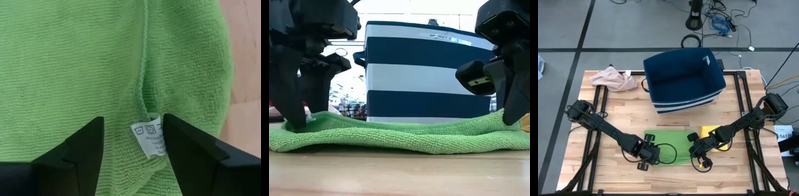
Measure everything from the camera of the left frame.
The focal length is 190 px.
sideways and up-down gripper shift to the white label @ [150, 138] - 0.9cm right, 0.7cm down
camera depth of the white label @ [150, 138] - 10.9cm
